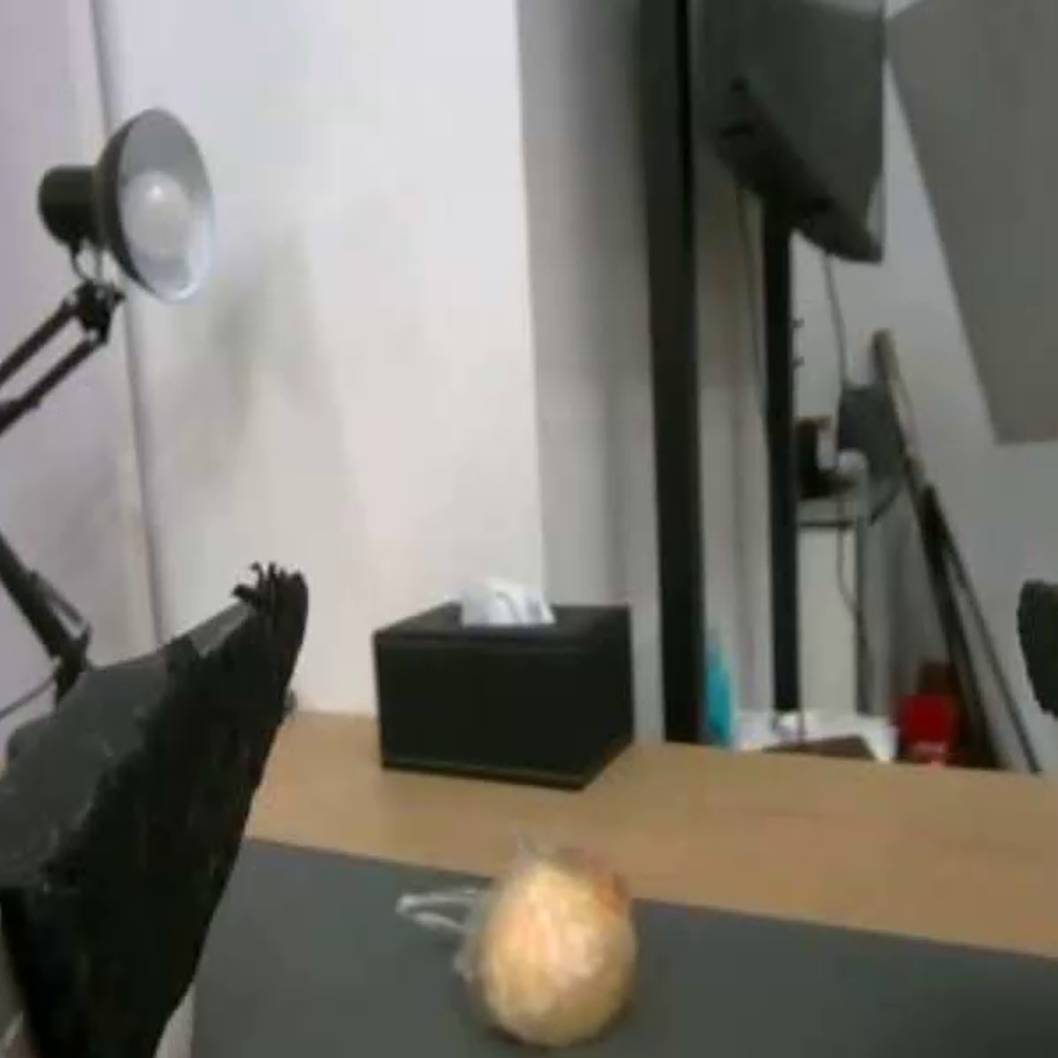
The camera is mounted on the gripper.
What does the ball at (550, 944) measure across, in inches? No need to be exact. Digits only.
3
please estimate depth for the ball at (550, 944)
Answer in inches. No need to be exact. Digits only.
16
